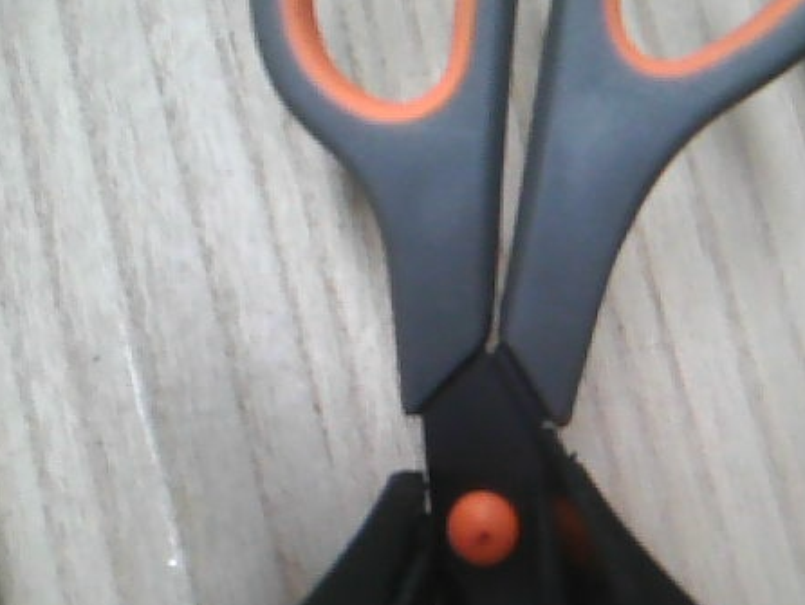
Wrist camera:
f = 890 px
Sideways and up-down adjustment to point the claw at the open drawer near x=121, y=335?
Approximately 61 millimeters left and 13 millimeters up.
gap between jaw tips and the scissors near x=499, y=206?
About 43 millimeters from the scissors near x=499, y=206.
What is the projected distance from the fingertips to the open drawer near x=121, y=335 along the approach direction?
Approximately 37 millimeters.
